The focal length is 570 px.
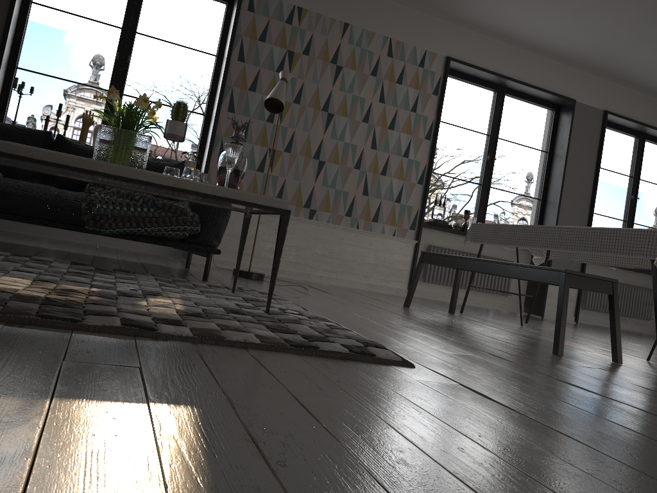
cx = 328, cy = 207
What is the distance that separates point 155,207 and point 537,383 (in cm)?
236

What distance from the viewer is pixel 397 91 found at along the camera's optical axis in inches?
234

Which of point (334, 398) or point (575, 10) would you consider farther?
point (575, 10)

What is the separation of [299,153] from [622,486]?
4714 millimetres

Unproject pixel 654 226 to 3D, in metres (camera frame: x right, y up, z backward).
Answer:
(28.64, -1.69, -49.94)

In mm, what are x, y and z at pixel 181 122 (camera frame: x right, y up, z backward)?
(-1314, 759, -5087)

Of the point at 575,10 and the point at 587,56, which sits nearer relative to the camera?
the point at 575,10

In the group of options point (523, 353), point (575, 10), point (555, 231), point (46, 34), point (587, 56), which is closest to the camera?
point (523, 353)

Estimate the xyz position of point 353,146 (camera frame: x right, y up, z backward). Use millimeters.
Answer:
(251, 619, -5762)

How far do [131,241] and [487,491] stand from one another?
15.9ft

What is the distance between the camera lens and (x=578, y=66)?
6.73m

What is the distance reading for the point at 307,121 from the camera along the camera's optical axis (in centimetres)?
558

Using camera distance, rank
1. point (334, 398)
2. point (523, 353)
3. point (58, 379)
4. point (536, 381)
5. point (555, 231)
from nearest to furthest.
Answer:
point (58, 379) → point (334, 398) → point (536, 381) → point (523, 353) → point (555, 231)

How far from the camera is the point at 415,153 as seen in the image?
6019 mm

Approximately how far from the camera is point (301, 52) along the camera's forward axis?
5568 mm

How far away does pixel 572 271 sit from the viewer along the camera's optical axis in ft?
10.1

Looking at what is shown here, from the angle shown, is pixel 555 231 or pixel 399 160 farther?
pixel 399 160

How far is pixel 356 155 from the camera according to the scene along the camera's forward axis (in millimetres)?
5773

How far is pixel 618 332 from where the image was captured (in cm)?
315

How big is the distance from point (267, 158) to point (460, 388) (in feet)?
13.2

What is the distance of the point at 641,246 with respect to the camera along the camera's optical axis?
333 centimetres

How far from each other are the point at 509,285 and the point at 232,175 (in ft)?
15.6

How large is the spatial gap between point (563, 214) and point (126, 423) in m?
6.63
